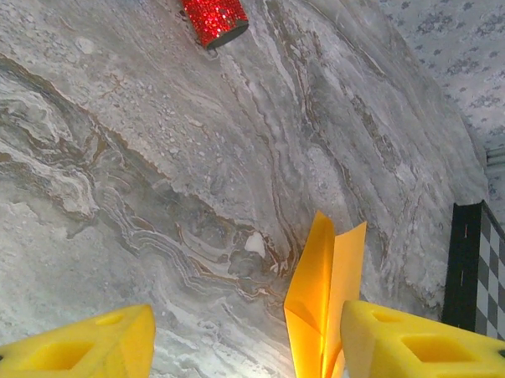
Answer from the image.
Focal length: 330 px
The lateral correction needed for the paper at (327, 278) is to the right.
The lateral offset of the red cylinder from the gripper fingertips is two centimetres to the left.
Aligning the fingers with the red cylinder, as seen in the wrist camera, takes a vertical move of nine centimetres up.
